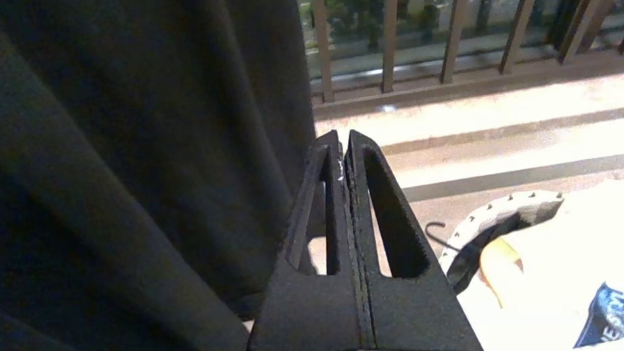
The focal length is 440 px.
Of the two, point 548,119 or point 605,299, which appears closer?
point 605,299

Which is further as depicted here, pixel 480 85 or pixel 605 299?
pixel 480 85

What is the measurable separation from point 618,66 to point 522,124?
265 mm

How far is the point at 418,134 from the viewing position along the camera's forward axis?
0.98 meters

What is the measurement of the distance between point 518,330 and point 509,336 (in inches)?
0.68

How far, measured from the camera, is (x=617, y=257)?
0.68 metres

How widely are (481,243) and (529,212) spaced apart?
0.10 metres

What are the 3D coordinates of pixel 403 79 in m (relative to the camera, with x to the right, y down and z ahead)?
(0.203, -0.216, 0.979)

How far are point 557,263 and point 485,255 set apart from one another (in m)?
0.11

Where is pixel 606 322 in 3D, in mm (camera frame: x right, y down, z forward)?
(415, 207, 627)

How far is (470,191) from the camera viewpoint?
1.13 meters

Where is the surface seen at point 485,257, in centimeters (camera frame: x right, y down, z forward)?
(28.4, 13.5, 72.7)

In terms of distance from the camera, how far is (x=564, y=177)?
114.5 centimetres

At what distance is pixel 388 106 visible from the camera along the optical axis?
3.237 feet

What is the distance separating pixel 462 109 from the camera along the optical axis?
99.5cm

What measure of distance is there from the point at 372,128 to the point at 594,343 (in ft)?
1.87

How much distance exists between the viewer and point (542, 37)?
99.4 cm

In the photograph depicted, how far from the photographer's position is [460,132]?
96.6 cm

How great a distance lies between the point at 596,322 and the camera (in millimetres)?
630

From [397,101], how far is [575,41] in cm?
38.9
